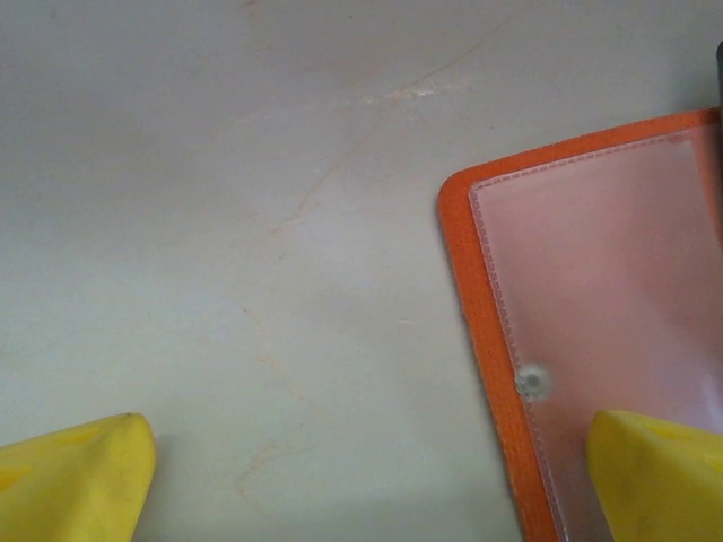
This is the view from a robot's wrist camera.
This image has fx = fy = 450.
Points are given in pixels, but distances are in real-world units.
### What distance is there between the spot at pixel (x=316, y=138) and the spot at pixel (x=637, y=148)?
approx. 0.080 m

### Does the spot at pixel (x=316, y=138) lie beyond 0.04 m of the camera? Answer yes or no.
yes

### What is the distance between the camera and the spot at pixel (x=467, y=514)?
approx. 0.100 m

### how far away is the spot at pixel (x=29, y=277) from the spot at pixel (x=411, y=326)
approx. 0.092 m

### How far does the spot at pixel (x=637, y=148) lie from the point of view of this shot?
approx. 0.110 m

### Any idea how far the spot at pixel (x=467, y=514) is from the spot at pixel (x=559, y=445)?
approx. 0.027 m

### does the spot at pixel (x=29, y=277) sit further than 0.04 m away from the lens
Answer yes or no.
yes

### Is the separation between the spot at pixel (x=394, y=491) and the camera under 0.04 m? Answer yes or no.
no

